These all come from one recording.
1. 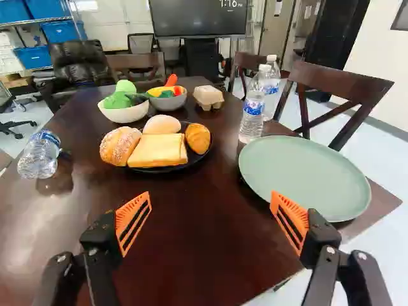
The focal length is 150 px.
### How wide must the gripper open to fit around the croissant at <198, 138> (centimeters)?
~7.6 cm

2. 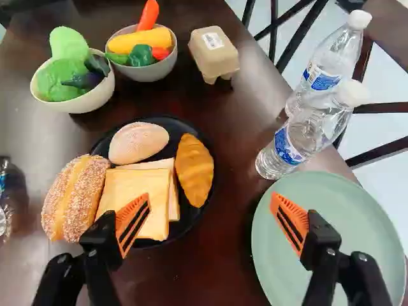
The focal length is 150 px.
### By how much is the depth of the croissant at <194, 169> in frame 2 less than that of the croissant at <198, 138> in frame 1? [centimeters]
13.3 cm

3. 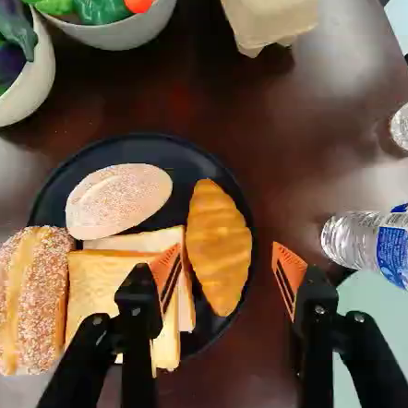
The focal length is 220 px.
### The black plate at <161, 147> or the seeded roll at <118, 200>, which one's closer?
The seeded roll

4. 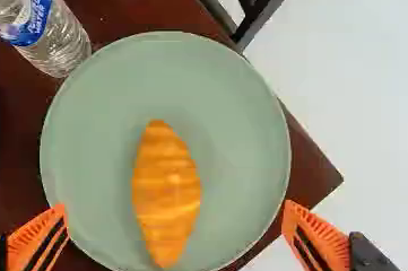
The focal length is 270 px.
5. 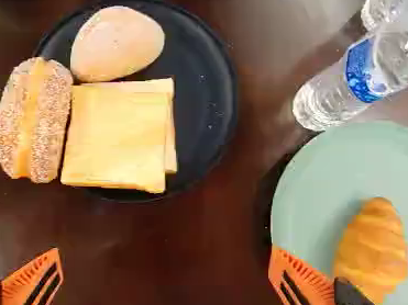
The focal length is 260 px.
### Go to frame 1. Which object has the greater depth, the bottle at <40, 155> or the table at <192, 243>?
The bottle

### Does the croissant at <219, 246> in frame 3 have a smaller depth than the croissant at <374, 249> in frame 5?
Yes

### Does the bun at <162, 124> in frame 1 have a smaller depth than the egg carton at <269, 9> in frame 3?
No

